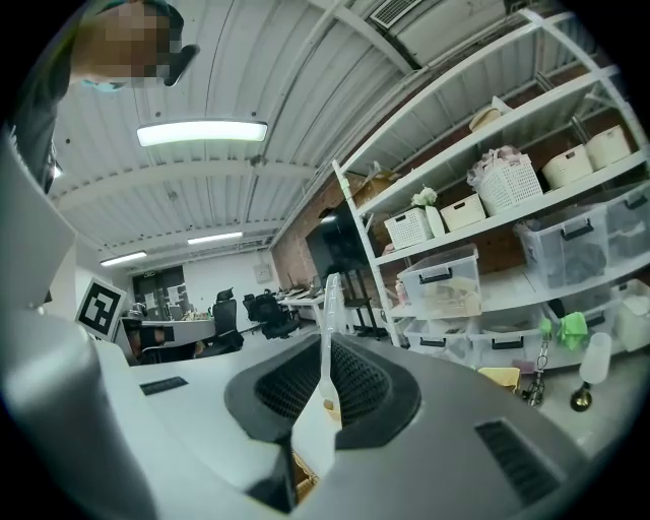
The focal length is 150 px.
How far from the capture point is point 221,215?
9.469 feet

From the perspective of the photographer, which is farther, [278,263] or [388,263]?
[278,263]

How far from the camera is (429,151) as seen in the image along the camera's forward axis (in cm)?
113.2

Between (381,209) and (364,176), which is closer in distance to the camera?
(381,209)

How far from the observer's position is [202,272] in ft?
13.204

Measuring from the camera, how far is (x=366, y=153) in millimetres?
1101

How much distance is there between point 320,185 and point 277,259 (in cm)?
306.0

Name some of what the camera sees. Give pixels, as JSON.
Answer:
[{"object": "thin white plastic utensil", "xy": [328, 334]}]

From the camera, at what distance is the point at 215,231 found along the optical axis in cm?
312.1

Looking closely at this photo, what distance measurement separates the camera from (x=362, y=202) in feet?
3.886

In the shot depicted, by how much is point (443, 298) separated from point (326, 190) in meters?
2.315

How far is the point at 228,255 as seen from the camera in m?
4.526

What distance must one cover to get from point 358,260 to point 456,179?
1.211 m

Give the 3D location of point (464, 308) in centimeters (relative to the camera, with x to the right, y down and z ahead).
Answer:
(69.3, 24.7, 60.1)

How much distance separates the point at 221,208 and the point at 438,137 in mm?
3516

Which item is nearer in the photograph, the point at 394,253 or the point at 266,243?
the point at 394,253

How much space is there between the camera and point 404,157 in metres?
1.283

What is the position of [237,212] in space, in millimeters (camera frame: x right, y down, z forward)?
(-1955, -1015, 3025)
